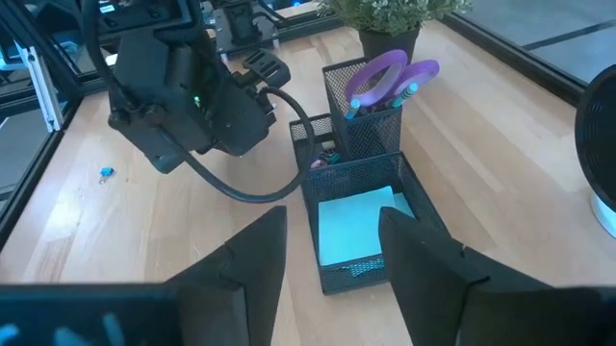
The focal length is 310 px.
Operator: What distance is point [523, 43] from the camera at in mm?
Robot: 1918
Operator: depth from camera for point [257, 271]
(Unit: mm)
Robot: 66
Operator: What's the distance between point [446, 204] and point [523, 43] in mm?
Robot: 2176
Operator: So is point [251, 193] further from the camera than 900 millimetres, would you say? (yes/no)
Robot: no
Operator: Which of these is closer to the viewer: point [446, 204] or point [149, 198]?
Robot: point [446, 204]
